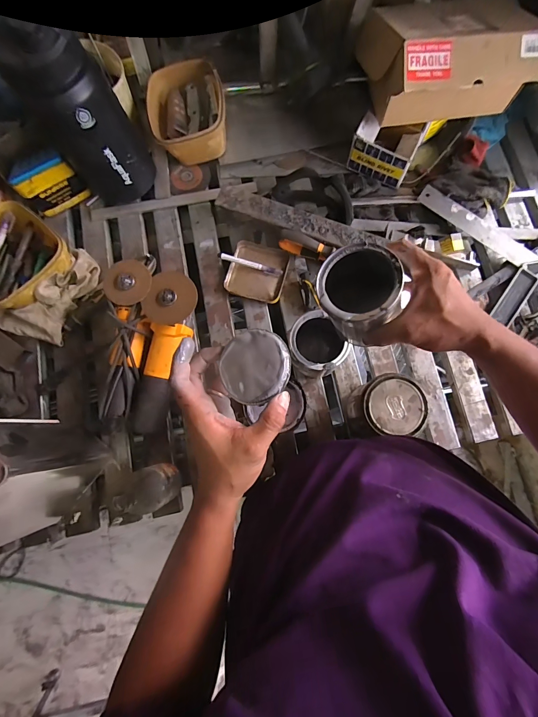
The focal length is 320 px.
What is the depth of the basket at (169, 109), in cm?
69.9
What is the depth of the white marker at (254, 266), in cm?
66.1
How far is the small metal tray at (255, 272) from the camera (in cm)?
67.2
